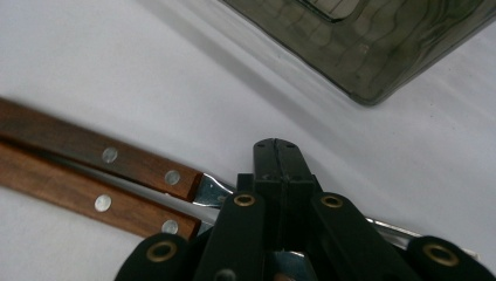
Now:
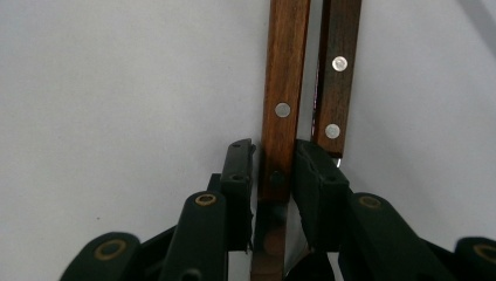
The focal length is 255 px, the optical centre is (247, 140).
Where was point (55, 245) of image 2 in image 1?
out of view
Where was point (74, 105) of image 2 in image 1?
out of view
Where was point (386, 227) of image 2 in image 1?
on the gripper
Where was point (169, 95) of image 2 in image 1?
out of view
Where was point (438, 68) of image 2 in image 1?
[221, 125]
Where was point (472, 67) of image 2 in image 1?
[252, 118]
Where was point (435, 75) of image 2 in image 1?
[220, 132]
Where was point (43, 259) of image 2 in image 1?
out of view
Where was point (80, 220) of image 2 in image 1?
out of view
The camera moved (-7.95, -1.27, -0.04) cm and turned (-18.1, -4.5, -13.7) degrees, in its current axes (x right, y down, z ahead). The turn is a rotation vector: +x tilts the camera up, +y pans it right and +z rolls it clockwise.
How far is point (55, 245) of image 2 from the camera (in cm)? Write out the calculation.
Same point in image 1: out of view, so can't triangulate
Estimated depth ≈ 10.8 cm
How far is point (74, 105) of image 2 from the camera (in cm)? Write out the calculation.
Same point in image 1: out of view, so can't triangulate
Estimated depth ≈ 10.7 cm
